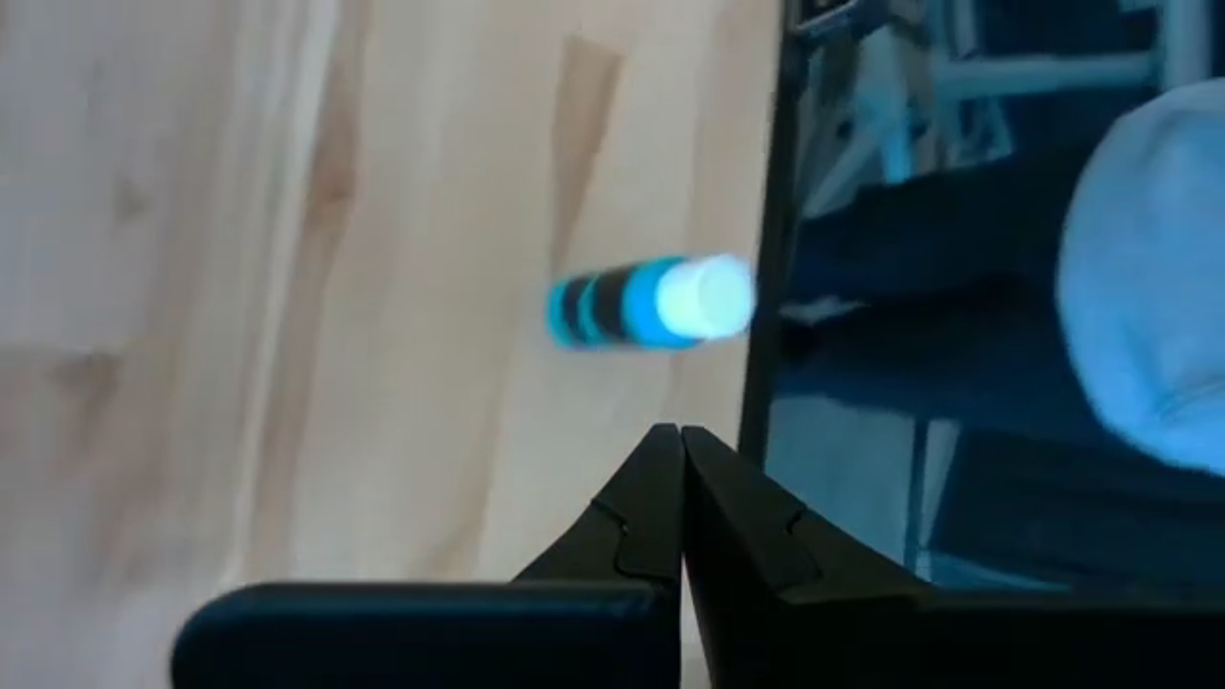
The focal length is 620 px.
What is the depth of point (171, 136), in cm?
20.5
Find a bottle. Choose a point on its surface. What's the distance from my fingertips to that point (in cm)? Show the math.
Where the fingertips would meet: pixel (673, 457), depth: about 11.0 cm
Bottle: pixel (674, 303), depth: about 21.4 cm
Forward = object depth - fingertip depth = 21.4 - 11.0 = 10.4 cm
Right of the fingertips: about 1.0 cm
Down from the fingertips: about -3.5 cm
Straight-line distance = sqrt(forward^2 + right^2 + down^2) = sqrt(10.4^2 + 1.0^2 + (-3.5)^2) = 11.0 cm
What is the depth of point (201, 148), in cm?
21.0
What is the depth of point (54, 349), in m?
0.19
